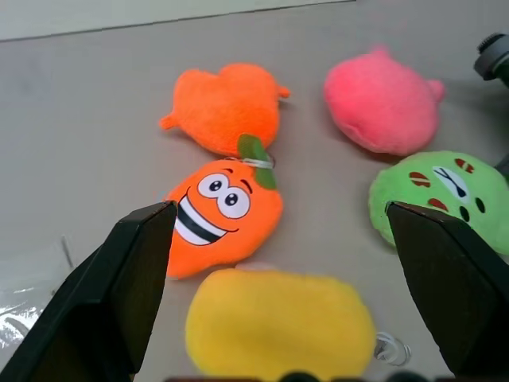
For the toy seen at (382,103), the width is 9.9 cm.
Relative to the camera, the toy seen at (382,103) sits at a depth of 24.1 cm.
